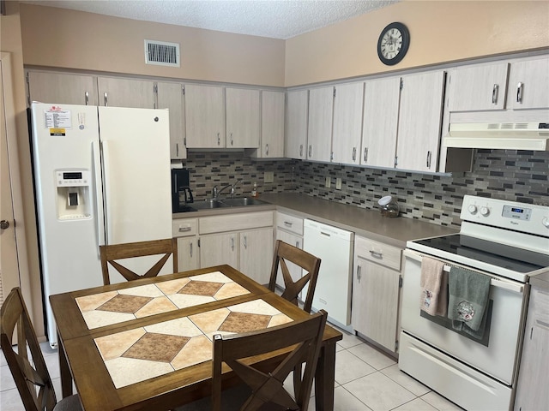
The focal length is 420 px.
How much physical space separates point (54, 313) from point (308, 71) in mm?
2955

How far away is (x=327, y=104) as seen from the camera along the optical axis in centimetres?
369

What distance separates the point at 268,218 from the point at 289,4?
72.2 inches

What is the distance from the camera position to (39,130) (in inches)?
105

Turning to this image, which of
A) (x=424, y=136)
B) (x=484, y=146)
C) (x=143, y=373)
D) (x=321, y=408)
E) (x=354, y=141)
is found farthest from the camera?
(x=354, y=141)

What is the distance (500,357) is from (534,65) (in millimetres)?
1555

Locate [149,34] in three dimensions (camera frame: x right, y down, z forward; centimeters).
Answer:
(-104, -142, 345)

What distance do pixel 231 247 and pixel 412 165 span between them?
5.69 ft

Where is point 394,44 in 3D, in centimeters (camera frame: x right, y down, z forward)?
(85, -115, 296)

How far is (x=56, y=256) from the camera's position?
9.28 feet

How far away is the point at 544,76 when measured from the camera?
2189 millimetres

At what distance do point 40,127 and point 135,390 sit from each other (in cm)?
207

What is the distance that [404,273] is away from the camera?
103 inches

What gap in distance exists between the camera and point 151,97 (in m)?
3.56

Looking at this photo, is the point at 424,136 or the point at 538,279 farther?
the point at 424,136

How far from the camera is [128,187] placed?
298 centimetres

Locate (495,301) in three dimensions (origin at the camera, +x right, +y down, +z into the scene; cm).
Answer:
(112, 49, 211)

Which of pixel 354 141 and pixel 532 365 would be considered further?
pixel 354 141

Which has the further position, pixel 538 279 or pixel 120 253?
pixel 120 253

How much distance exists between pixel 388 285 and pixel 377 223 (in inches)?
21.3

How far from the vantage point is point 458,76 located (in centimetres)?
260

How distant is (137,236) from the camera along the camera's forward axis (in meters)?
3.06

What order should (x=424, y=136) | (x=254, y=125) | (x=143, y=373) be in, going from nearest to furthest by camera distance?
(x=143, y=373) < (x=424, y=136) < (x=254, y=125)
